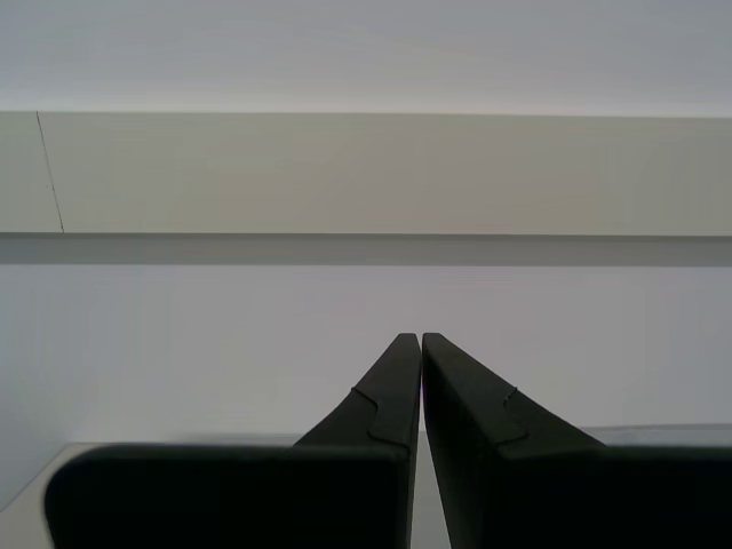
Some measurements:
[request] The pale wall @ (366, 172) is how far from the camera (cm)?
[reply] 43.8
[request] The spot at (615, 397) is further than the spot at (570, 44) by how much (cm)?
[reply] 16.2
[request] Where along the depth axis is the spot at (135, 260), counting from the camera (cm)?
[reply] 50.6
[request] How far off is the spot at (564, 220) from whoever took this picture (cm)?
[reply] 46.9
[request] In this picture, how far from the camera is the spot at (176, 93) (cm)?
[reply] 43.6
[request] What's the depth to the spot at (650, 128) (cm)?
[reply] 43.7
